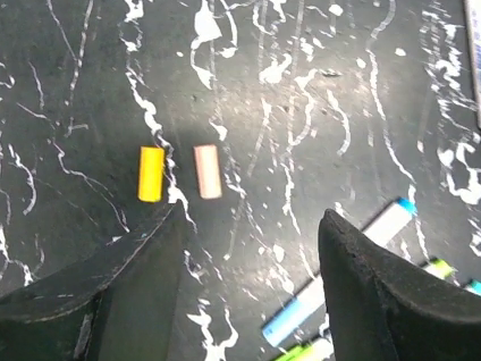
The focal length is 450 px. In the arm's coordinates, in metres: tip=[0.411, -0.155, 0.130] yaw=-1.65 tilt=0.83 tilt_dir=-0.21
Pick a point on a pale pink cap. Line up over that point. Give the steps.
Pale pink cap: pixel (207, 170)
Going straight down, the gripper lands at: (225, 180)
Gap right in the picture ≈ -0.012 m
Gap up in the picture ≈ 0.007 m
Picture right, in the arm's axes = (cos(yaw), sin(yaw)) = (cos(-1.65), sin(-1.65)) = (-0.079, -0.997)
Picture up, in the arm's axes = (-sin(yaw), cos(yaw)) = (0.997, -0.079)
Move = gap right · picture right + gap up · picture up = -0.012 · (-0.079, -0.997) + 0.007 · (0.997, -0.079) = (0.008, 0.011) m
Goal = tip + move = (0.411, -0.155) + (0.008, 0.011) = (0.419, -0.144) m
Distance to move = √(0.008² + 0.011²) = 0.014 m
Already lined up (within 0.02 m)? 0.014 < 0.02, so yes
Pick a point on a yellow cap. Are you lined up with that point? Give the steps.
Yellow cap: pixel (151, 173)
Going straight down, the gripper lands at: (225, 180)
Gap right in the picture ≈ -0.043 m
Gap up in the picture ≈ 0.006 m
Picture right, in the arm's axes = (cos(yaw), sin(yaw)) = (cos(-1.65), sin(-1.65)) = (-0.079, -0.997)
Picture up, in the arm's axes = (-sin(yaw), cos(yaw)) = (0.997, -0.079)
Move = gap right · picture right + gap up · picture up = -0.043 · (-0.079, -0.997) + 0.006 · (0.997, -0.079) = (0.009, 0.042) m
Goal = tip + move = (0.411, -0.155) + (0.009, 0.042) = (0.420, -0.113) m
Distance to move = √(0.009² + 0.042²) = 0.043 m
Lined up (within 0.02 m)? 0.043 ≥ 0.02, so no
